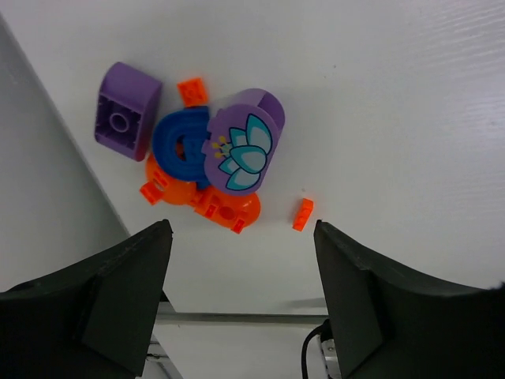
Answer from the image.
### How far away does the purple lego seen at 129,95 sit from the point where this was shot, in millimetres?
192 millimetres

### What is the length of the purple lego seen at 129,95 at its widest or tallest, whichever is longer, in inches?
2.3 inches

